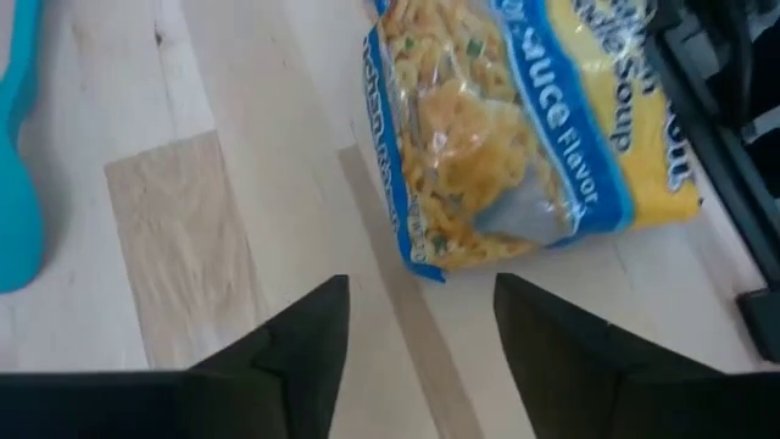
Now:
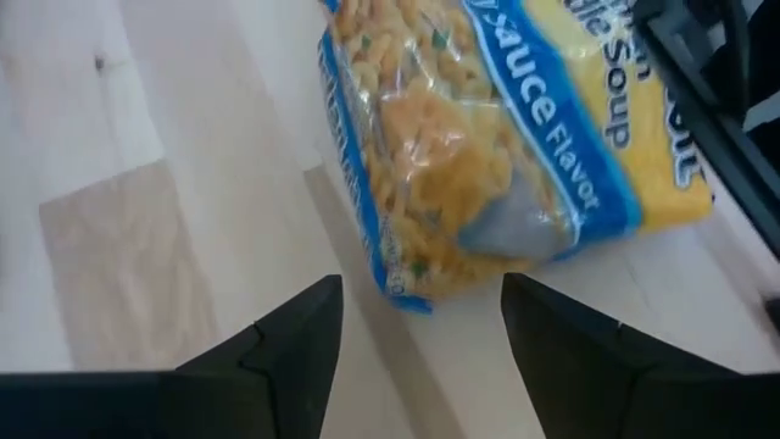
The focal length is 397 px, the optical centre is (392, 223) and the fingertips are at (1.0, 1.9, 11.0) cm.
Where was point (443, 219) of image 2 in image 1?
[463, 202]
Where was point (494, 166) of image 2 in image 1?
[510, 161]
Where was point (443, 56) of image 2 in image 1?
[475, 63]
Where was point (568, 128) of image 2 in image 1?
[577, 132]
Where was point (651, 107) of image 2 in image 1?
[652, 119]
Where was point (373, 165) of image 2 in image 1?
[407, 151]
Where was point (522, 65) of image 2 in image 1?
[543, 75]
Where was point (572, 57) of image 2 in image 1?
[587, 71]
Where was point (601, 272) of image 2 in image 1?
[594, 260]
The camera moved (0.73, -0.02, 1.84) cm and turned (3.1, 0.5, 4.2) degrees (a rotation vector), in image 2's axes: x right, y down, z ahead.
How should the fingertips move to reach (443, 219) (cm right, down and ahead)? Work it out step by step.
Match in image 1: (463, 202)
Lens distortion: small, but the parallax is too slight for a reliable depth
Estimated depth ≈ 10.3 cm
Right of the camera = (x - centre x) × depth / focal length = (443 - 392) × 10.3 / 397 = 1.3 cm
Down from the camera = (y - centre y) × depth / focal length = (219 - 223) × 10.3 / 397 = -0.1 cm
From the fingertips = (right, down, depth) - fingertips = (1.3, -0.1, 10.3) - (1.0, 1.9, 11.0) = (0.3, -2.0, -0.7) cm
Between the fingers? no
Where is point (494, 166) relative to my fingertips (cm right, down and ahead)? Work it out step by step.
Match in image 1: (510, 161)
Lens distortion: small
Corrected for the turn = (510, 161) rotated by (-3.1, -0.5, -4.2) degrees = (501, 175)
Parallax in y = 175 - 166 = 9 px, too small to triangulate
Estimated depth ≈ 10.1 cm
Right of the camera = (x - centre x) × depth / focal length = (494 - 392) × 10.1 / 397 = 2.6 cm
Down from the camera = (y - centre y) × depth / focal length = (166 - 223) × 10.1 / 397 = -1.5 cm
From the fingertips = (right, down, depth) - fingertips = (2.6, -1.5, 10.1) - (1.0, 1.9, 11.0) = (1.6, -3.4, -0.9) cm
Between the fingers? no
